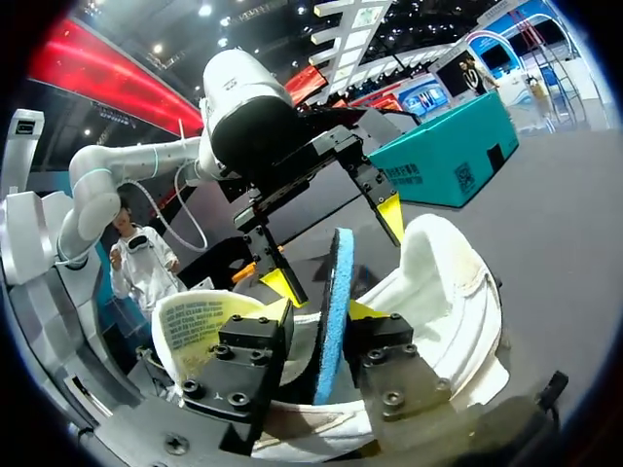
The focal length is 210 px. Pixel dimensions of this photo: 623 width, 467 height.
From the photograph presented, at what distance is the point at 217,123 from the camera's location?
0.115 metres

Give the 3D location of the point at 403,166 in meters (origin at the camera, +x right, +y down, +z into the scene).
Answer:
(0.187, -0.121, 0.391)

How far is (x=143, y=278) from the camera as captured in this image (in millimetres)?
911

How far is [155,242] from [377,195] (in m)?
1.468

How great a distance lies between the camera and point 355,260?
37.6 centimetres

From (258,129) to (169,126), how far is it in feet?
23.041

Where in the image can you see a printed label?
(200,332)

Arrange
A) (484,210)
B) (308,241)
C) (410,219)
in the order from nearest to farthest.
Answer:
(484,210)
(410,219)
(308,241)

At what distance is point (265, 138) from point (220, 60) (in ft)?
0.724

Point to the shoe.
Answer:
[438, 292]

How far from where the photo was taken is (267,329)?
3.08 inches

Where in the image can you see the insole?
(336, 282)

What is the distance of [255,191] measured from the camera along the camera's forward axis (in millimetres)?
188

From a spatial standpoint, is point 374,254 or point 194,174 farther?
point 194,174

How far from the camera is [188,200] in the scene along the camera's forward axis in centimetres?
241.5

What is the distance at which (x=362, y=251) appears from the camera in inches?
15.43

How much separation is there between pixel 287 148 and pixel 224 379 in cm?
16.2

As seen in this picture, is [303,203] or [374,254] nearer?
[374,254]

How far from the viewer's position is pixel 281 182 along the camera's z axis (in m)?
0.179

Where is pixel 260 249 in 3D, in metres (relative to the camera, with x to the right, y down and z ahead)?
(-0.045, 0.021, 0.169)
